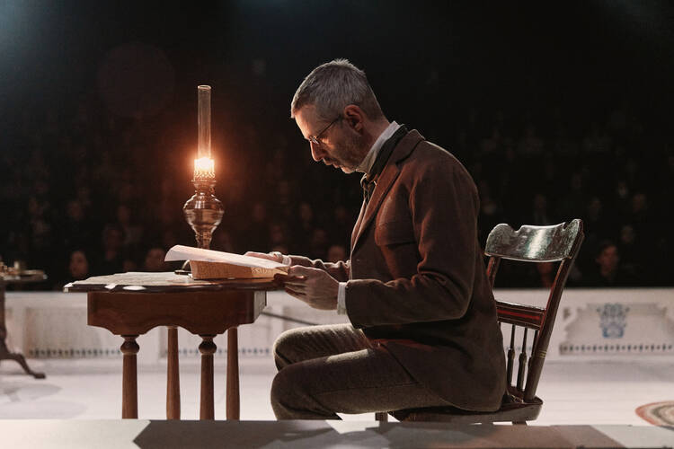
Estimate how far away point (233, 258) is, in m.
1.466
